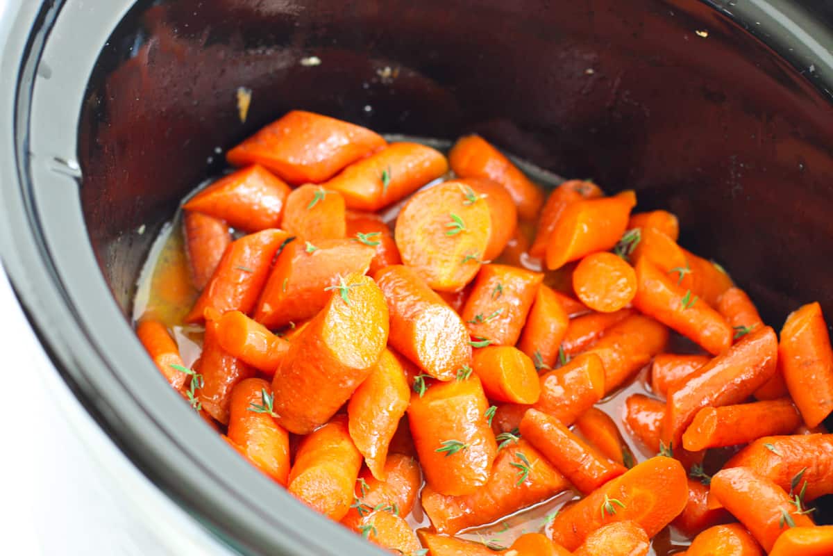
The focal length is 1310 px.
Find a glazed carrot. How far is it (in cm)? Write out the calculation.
Pixel: (305, 146)
Edge pixels: (225, 155), (384, 140)
Size in pixels = √((384 − 225)² + (155 − 140)²) = 160 px
Actual size ≈ 5.4 cm
Depth = focal length × actual size ÷ size in pixels = 1310 × 5.4 ÷ 160 = 44.2 cm
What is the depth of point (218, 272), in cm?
41.4
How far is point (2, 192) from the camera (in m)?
0.318
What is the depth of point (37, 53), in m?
0.342
